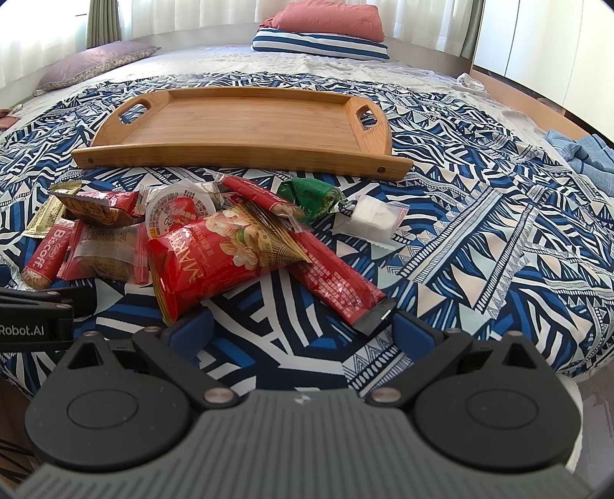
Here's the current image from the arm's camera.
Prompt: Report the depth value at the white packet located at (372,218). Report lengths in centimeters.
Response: Roughly 19.6 cm.

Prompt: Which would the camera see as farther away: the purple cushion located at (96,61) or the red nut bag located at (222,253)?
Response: It would be the purple cushion.

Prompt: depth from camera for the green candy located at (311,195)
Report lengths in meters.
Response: Roughly 0.200 m from the viewpoint.

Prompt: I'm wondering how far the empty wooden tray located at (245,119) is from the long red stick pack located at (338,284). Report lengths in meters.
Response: roughly 0.288 m

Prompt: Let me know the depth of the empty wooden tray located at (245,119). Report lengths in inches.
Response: Somewhere near 13.8 in.

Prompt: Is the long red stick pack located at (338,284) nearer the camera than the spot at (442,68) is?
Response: Yes

